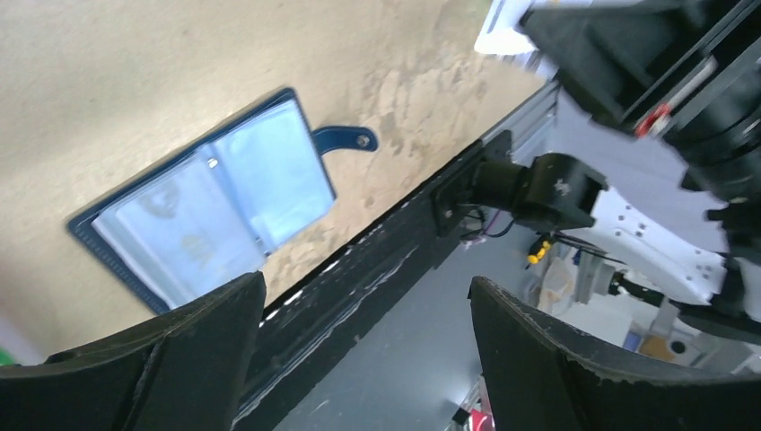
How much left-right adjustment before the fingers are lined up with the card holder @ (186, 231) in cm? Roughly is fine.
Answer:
12 cm to the left
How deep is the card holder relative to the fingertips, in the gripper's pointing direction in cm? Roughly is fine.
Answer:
7 cm
